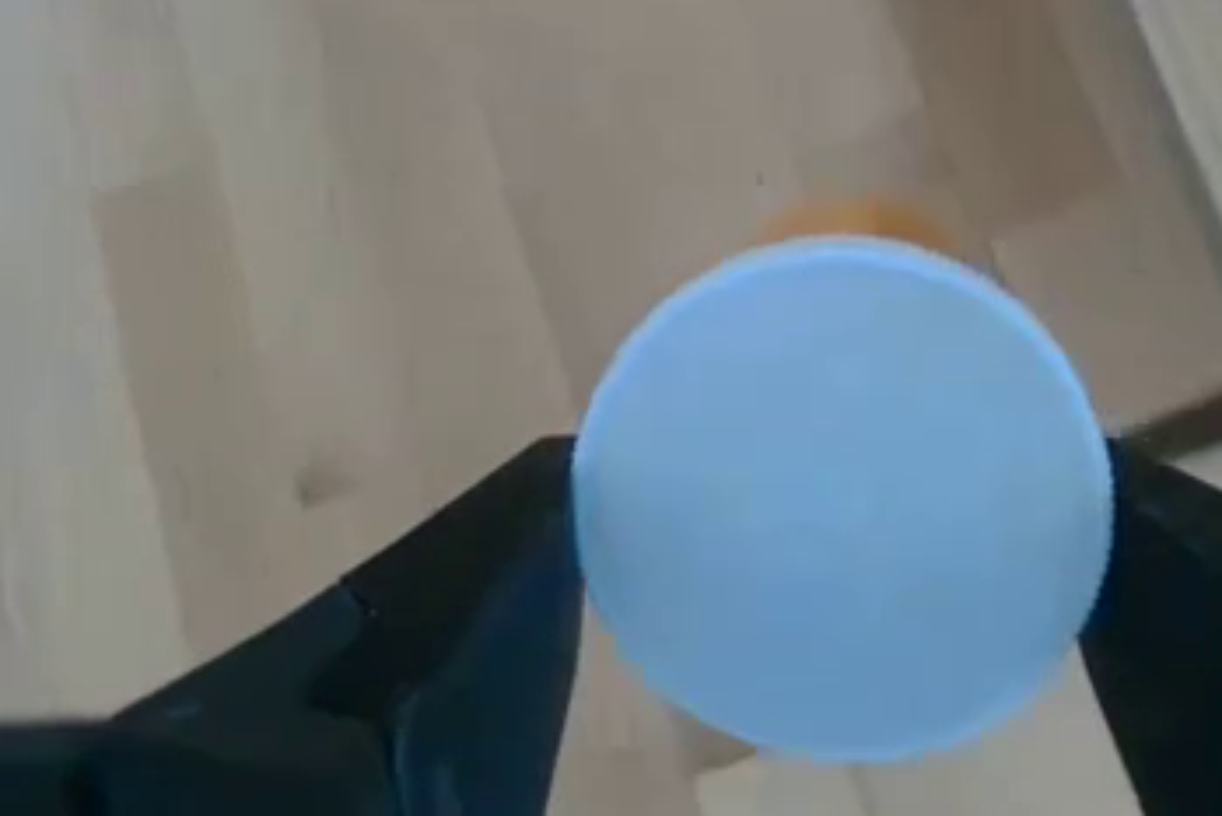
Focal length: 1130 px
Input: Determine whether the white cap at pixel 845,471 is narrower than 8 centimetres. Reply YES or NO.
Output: YES
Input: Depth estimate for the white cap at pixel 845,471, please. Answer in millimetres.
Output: Close to 91 millimetres.
